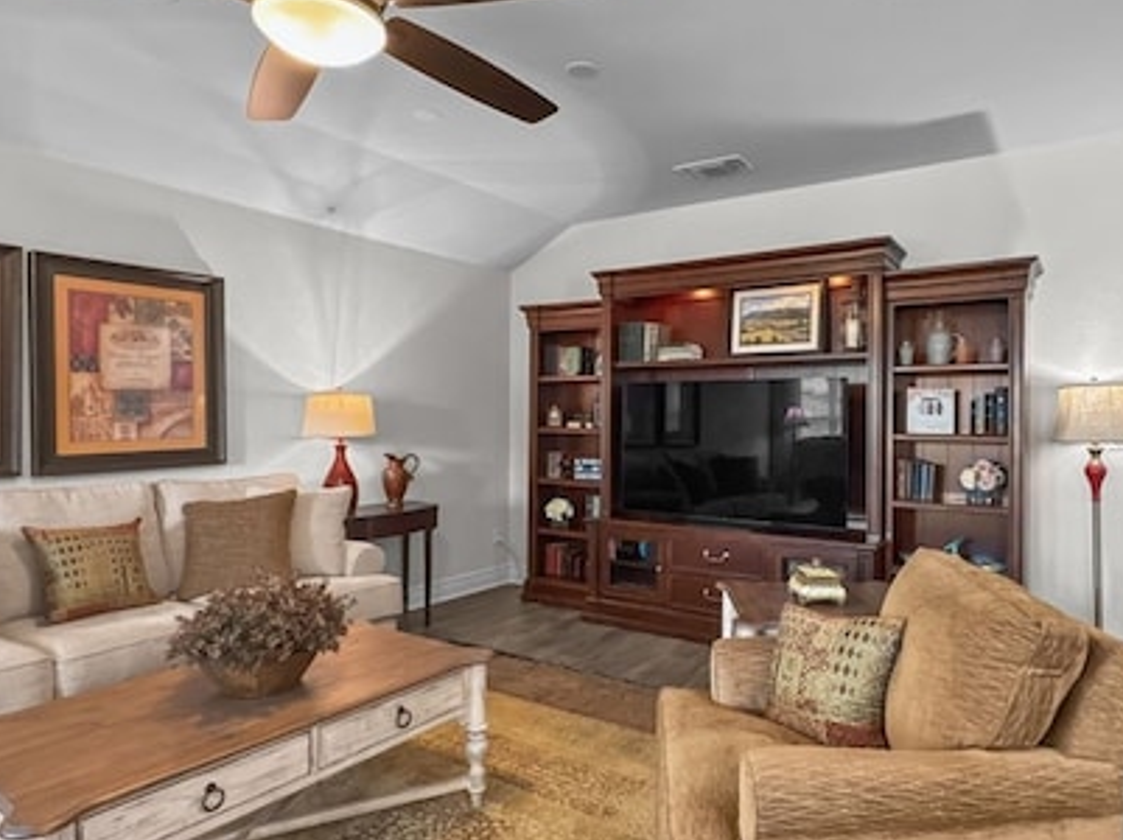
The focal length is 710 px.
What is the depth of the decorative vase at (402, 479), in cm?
443.6
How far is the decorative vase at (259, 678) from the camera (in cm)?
193.8
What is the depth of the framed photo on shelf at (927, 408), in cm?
390.8
